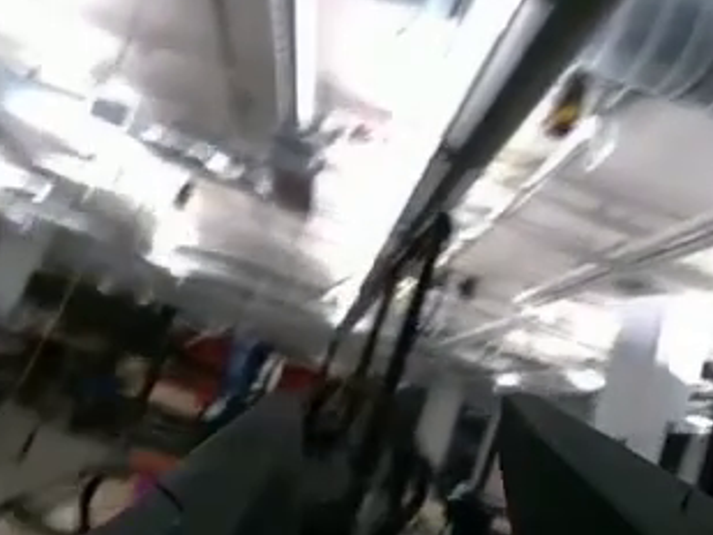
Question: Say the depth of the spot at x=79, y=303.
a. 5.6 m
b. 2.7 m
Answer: a

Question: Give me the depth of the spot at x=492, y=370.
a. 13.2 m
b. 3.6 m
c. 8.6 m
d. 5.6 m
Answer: d

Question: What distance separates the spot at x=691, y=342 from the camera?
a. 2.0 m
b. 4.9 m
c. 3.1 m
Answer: b

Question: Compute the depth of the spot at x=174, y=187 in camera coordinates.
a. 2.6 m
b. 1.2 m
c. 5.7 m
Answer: c

